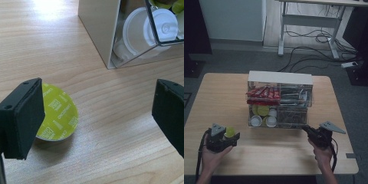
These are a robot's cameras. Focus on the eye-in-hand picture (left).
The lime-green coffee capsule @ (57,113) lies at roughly 14 centimetres from the camera.
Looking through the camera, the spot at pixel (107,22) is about 19 centimetres away.
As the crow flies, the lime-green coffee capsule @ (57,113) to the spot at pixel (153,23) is 11 centimetres.
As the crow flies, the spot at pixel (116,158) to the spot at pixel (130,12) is 15 centimetres.
